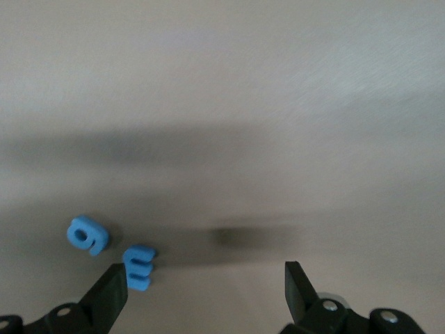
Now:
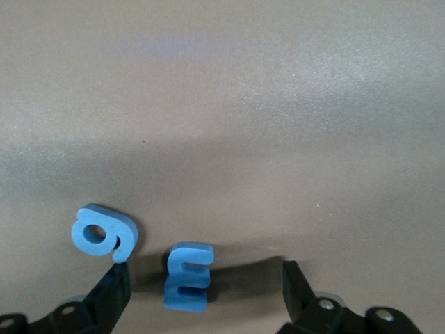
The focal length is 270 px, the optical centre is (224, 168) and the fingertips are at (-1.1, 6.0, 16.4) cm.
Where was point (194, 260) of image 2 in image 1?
[139, 258]
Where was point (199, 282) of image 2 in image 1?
[143, 272]
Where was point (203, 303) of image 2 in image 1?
[146, 284]
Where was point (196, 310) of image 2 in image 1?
[141, 289]
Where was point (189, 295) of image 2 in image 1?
[136, 279]
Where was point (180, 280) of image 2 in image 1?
[130, 269]
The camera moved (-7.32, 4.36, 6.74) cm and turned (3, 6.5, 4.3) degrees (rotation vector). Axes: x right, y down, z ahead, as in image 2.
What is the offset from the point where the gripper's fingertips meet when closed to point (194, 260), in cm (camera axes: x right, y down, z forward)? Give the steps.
In image 1: (139, 258)
Lens distortion: small
Corrected for the turn = (139, 258) rotated by (-3, -6.5, -4.3) degrees = (110, 286)
Parallax in x = 110 - 194 = -84 px
Pixels from centre = 110 - 224 = -114 px
Depth = (focal length · move right - pixels from centre · move ahead) / parallax = (270 · (-7.32) - (-114) · 6.74) / (-84) = (-1976.4 - (-768.36)) / (-84) = -1208.04 / (-84) = 14.4 cm
Right of the camera = (x - centre x) · depth / focal length = (194 - 224) · 14.4 / 270 = -1.6 cm
Down from the camera = (y - centre y) · depth / focal length = (260 - 168) · 14.4 / 270 = 4.9 cm
Offset = (right, down, depth) - fingertips = (-1.6, 4.9, 14.4) - (-1.1, 6.0, 16.4) = (-0.5, -1.1, -2.0) cm
Would closing now pinch that exact spot? maybe
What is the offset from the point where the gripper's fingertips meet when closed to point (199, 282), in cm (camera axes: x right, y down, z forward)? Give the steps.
In image 1: (143, 272)
Lens distortion: small
Corrected for the turn = (143, 272) rotated by (-3, -6.5, -4.3) degrees = (115, 301)
Parallax in x = 115 - 199 = -84 px
Pixels from centre = 115 - 224 = -109 px
Depth = (focal length · move right - pixels from centre · move ahead) / parallax = (270 · (-7.32) - (-109) · 6.74) / (-84) = (-1976.4 - (-734.66)) / (-84) = -1241.74 / (-84) = 14.8 cm
Right of the camera = (x - centre x) · depth / focal length = (199 - 224) · 14.8 / 270 = -1.4 cm
Down from the camera = (y - centre y) · depth / focal length = (282 - 168) · 14.8 / 270 = 6.2 cm
Offset = (right, down, depth) - fingertips = (-1.4, 6.2, 14.8) - (-1.1, 6.0, 16.4) = (-0.3, 0.2, -1.6) cm
Would closing now pinch that exact spot? yes
